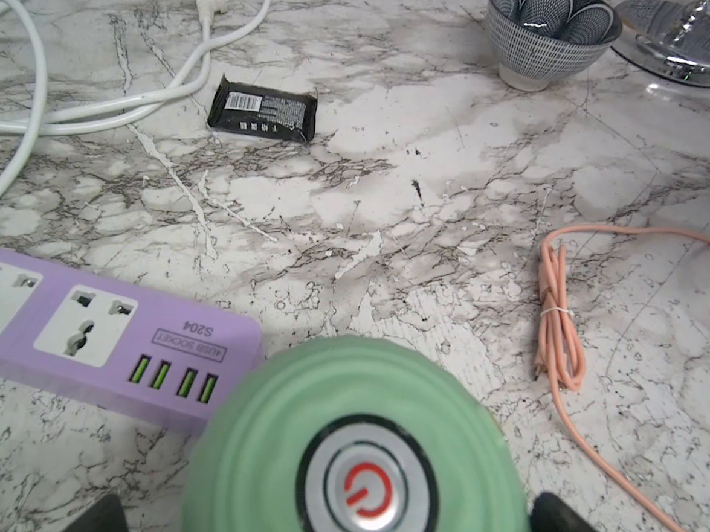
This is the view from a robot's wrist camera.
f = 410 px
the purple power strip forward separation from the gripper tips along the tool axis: 82 millimetres
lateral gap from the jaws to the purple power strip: 83 millimetres to the left
